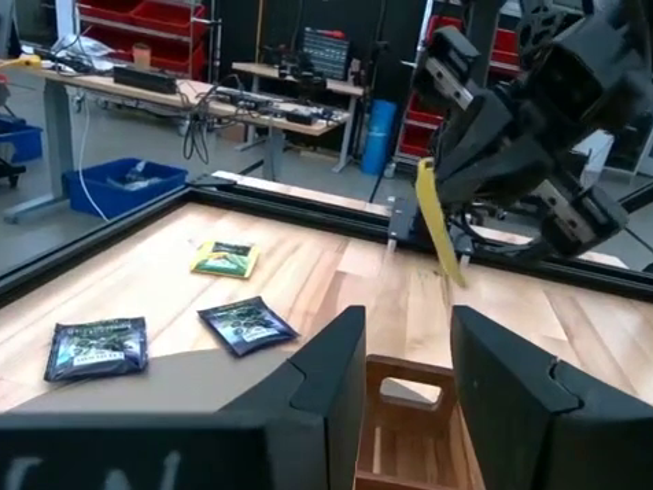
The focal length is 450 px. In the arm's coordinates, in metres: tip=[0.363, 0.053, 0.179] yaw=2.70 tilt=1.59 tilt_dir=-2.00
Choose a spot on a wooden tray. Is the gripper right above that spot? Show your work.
Wooden tray: pixel (416, 459)
Where the gripper would land: below the image
Offset right in the image ≈ 0.052 m
Offset up in the image ≈ 0.140 m
Image right, in the arm's axes = (cos(yaw), sin(yaw)) = (cos(2.70), sin(2.70)) = (-0.904, 0.427)
Image up, in the arm's axes = (-sin(yaw), cos(yaw)) = (-0.427, -0.904)
Move = offset right × image right + offset up × image up = 0.052 × (-0.904, 0.427) + 0.140 × (-0.427, -0.904) = (-0.107, -0.104) m
New position = tip + move = (0.363, 0.053) + (-0.107, -0.104) = (0.256, -0.051) m
Length of the move = √((-0.107)² + (-0.104)²) = 0.149 m
Lined up (within 0.02 m)? 0.149 ≥ 0.02, so no
